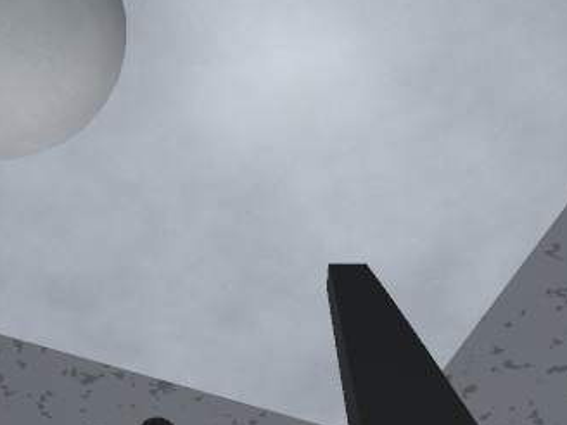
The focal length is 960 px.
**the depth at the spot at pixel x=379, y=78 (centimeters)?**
30.0 cm

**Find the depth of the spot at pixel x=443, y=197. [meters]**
0.330 m

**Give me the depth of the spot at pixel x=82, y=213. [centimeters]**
31.9 cm

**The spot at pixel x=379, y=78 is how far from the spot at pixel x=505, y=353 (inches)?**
5.2 in

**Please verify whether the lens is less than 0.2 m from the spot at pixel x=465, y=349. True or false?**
False

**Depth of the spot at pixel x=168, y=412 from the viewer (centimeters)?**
37.8 cm

